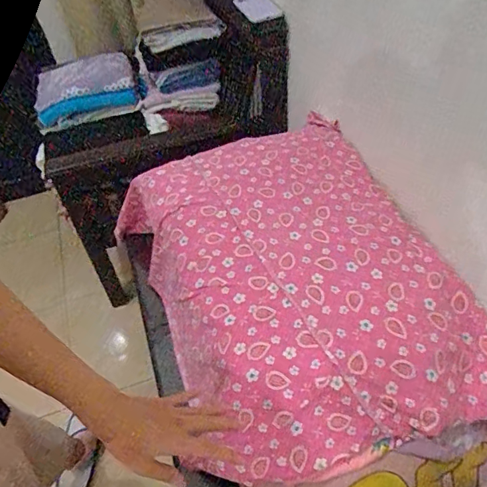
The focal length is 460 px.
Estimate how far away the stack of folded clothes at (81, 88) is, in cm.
153.9
